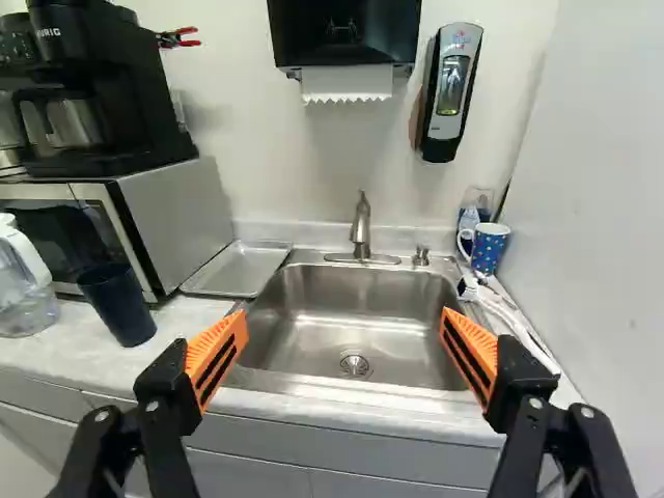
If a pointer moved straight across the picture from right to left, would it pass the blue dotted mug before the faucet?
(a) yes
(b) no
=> (a)
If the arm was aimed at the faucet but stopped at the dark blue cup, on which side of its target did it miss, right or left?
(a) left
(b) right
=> (a)
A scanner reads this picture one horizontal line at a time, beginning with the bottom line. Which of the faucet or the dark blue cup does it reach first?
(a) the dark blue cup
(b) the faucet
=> (a)
